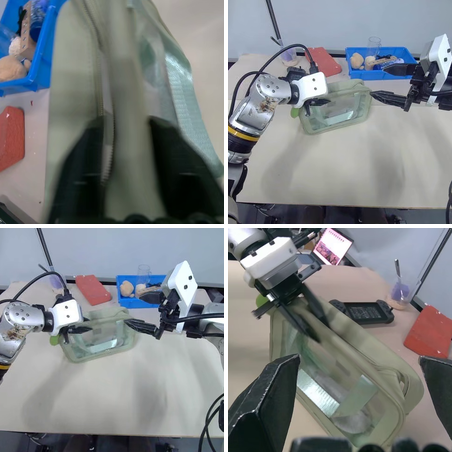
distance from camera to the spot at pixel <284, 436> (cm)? ~7.4 centimetres
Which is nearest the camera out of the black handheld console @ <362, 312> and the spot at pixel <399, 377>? the spot at pixel <399, 377>
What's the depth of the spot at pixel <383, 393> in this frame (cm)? ~19.9 centimetres
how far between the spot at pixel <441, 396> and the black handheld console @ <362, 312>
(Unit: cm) ~48.1 centimetres
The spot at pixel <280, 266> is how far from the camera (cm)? ~19.1 centimetres
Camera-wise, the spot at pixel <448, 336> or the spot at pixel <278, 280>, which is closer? the spot at pixel <278, 280>
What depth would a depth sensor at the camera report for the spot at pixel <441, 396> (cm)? ~8.1 centimetres
